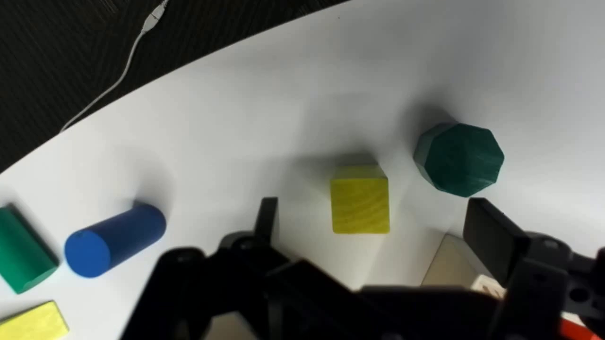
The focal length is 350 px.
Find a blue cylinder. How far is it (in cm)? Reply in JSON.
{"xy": [101, 244], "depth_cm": 19.8}
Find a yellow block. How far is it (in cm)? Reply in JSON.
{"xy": [360, 182], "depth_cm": 18.5}
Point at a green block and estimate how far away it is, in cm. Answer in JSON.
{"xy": [459, 156], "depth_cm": 18.3}
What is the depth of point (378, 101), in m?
0.225
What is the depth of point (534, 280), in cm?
9.0
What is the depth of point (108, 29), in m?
1.027
